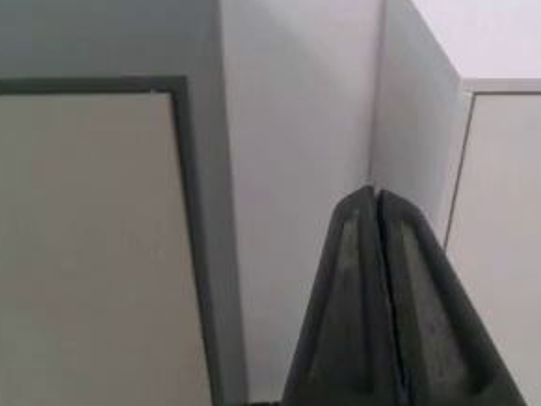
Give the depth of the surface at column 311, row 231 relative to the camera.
approximately 0.811 metres

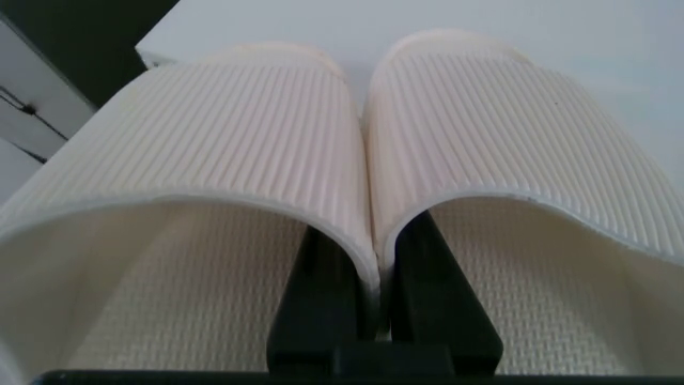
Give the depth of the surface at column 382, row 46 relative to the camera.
approximately 0.342 metres

